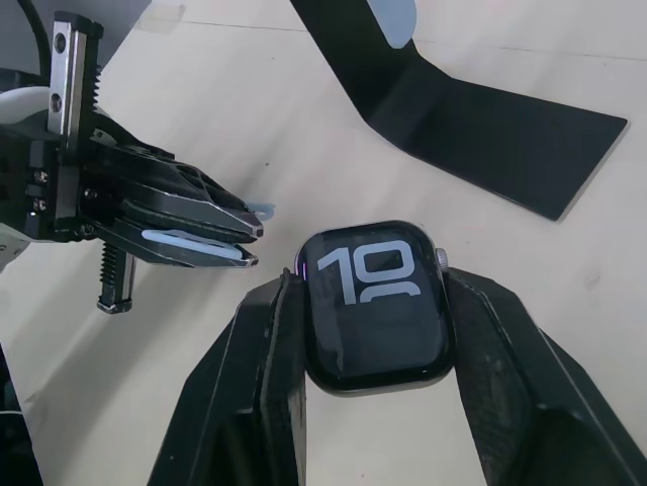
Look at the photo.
Q1. What's the distance from my viewpoint to the spot at (74, 204)? [cm] Just the number.
A1. 14.7

Q2. Compute the depth of the spot at (530, 100) in camera coordinates. [cm] Just the number.
A2. 21.2

Q3. Camera distance of the spot at (50, 390)? [cm] Just the number.
A3. 30.6

Q4. the depth at the spot at (615, 48)? [cm] Just the number.
A4. 20.4

Q5. Can you tell how far the spot at (541, 114) is from the camera? [cm] Just the number.
A5. 20.6

Q6. the camera and the spot at (511, 315) less than 10 cm apart?
A6. Yes.

Q7. I want to know how far the spot at (550, 64) is from the spot at (530, 100). [cm] Just the number.
A7. 2.6

Q8. How much distance separates the camera from the spot at (550, 64)? [cm] Just the number.
A8. 21.6

